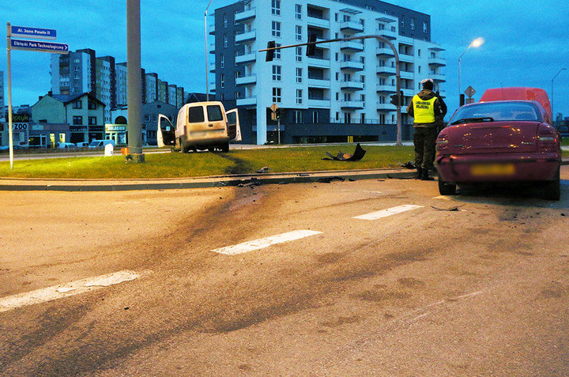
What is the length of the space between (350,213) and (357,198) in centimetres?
166

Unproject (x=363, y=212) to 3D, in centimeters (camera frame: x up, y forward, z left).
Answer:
(-35, 795, -116)

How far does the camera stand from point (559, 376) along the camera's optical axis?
2736 millimetres

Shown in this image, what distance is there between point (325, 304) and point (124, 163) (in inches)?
498

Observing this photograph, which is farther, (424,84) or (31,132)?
(31,132)

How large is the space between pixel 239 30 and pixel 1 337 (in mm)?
67102

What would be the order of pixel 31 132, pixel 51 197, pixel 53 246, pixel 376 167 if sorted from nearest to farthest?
1. pixel 53 246
2. pixel 51 197
3. pixel 376 167
4. pixel 31 132

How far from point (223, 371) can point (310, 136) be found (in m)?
63.2

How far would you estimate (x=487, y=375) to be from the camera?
2.77m

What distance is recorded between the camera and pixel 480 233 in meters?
6.29

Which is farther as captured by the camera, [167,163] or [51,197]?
[167,163]

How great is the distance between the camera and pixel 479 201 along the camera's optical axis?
8766 millimetres

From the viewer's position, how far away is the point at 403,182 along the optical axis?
12.1m

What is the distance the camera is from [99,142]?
2170 inches

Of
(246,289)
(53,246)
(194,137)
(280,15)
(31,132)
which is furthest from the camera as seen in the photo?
(31,132)

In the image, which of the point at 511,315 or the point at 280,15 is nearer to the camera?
the point at 511,315

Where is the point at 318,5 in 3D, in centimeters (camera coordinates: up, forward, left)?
(2317, 6831, -426)

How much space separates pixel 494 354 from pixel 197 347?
1675mm

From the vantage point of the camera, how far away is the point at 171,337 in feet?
10.6

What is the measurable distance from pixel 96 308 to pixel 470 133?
6788mm

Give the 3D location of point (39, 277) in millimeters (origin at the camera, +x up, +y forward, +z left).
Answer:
(-762, 4594, 2094)

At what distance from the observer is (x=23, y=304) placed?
12.6ft

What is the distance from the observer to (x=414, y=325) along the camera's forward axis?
3.43 metres
